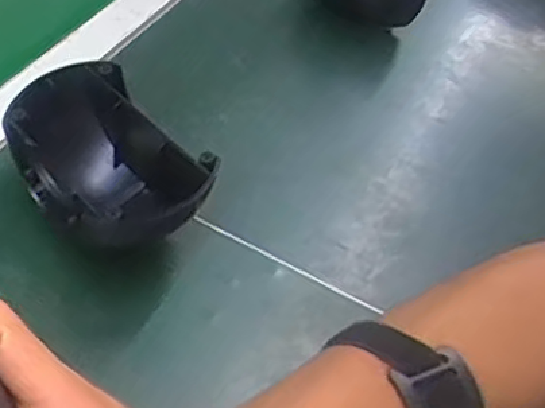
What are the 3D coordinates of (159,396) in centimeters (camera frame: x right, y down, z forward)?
(-6.0, 10.3, 40.9)

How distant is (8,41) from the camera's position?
1.02 m

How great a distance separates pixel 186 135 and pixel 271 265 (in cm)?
12.7

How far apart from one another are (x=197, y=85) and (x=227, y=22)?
9.0 centimetres

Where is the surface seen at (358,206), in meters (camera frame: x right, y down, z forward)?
(0.055, 0.001, 0.537)

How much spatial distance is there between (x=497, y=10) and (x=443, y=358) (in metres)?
0.47

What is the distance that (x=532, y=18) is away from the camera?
0.73m

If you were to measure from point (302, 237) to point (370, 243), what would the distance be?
0.04 metres

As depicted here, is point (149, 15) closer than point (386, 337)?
No

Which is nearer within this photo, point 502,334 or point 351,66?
point 502,334

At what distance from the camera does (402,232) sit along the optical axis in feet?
1.72

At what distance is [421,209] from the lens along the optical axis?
54.6 cm

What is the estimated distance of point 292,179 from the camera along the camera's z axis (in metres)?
0.54

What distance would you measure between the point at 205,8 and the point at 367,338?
385mm

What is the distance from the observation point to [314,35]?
67.0cm

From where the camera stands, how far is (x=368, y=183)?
554 mm

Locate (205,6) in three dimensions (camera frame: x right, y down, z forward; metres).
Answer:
(-0.059, -0.178, 0.677)

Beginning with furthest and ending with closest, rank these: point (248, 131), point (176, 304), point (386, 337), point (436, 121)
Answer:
point (436, 121), point (248, 131), point (176, 304), point (386, 337)

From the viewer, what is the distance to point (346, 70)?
643mm

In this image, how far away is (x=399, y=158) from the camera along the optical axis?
57.5cm

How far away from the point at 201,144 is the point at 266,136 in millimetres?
48

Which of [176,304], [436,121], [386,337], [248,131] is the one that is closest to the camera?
[386,337]

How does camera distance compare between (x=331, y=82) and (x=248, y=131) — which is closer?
(x=248, y=131)
